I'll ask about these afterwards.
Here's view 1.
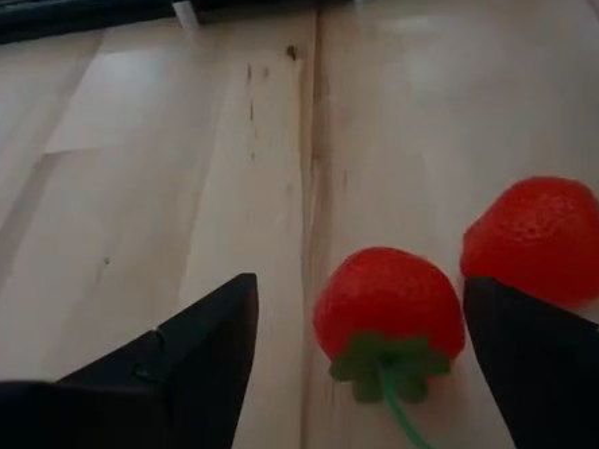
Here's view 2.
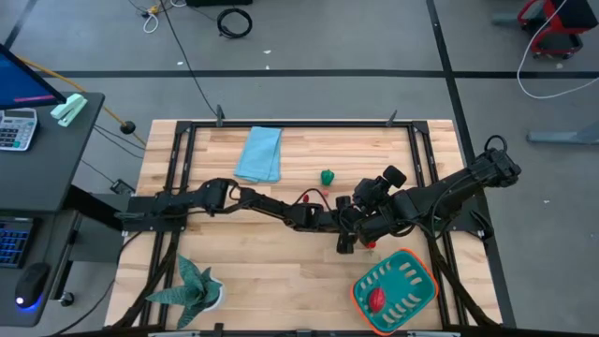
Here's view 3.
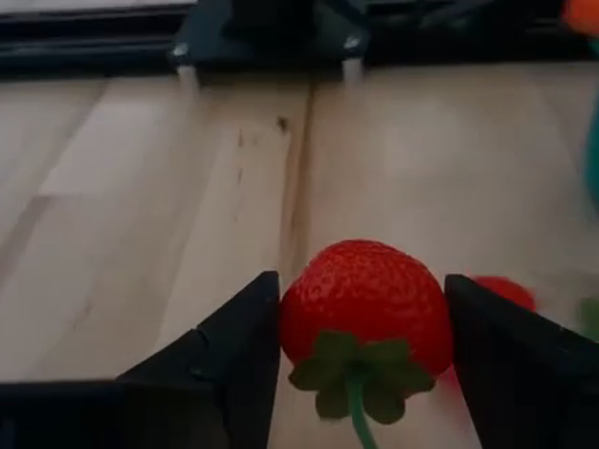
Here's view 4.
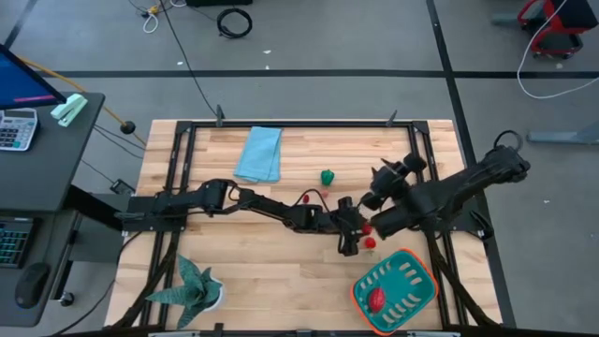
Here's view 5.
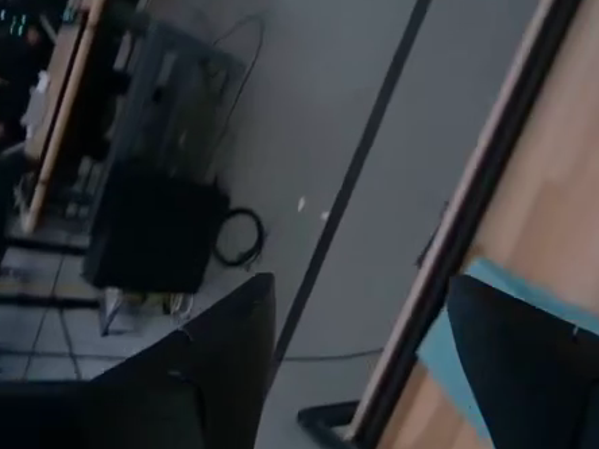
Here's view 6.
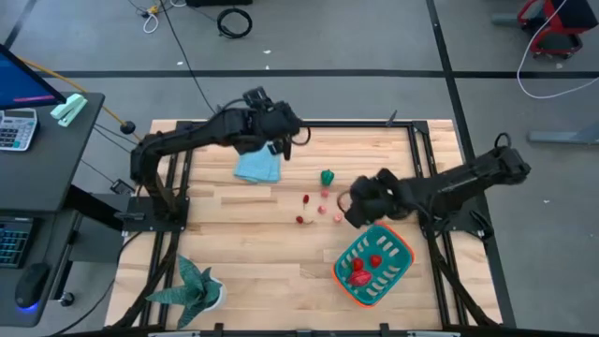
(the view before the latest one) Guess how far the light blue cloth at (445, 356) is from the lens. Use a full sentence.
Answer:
The camera sees the light blue cloth at (445, 356) at a depth of 41.3 centimetres.
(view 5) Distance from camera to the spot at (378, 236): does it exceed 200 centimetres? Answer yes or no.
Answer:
No
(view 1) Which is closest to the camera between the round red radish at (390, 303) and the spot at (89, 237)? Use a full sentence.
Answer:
Between the spot at (89, 237) and the round red radish at (390, 303), the nearer to the camera turns out to be the round red radish at (390, 303).
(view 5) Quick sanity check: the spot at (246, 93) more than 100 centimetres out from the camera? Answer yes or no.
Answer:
Yes
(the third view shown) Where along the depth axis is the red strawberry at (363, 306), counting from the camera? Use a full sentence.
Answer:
The camera sees the red strawberry at (363, 306) at a depth of 9.1 centimetres.
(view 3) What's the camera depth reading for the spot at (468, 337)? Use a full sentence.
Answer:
The camera is separated from the spot at (468, 337) by 8.7 centimetres.
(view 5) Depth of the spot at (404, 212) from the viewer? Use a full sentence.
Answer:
Looking through the camera, the spot at (404, 212) is about 157.9 centimetres away.
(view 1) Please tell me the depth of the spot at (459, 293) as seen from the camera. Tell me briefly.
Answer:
The spot at (459, 293) sits 13.6 centimetres from the camera.
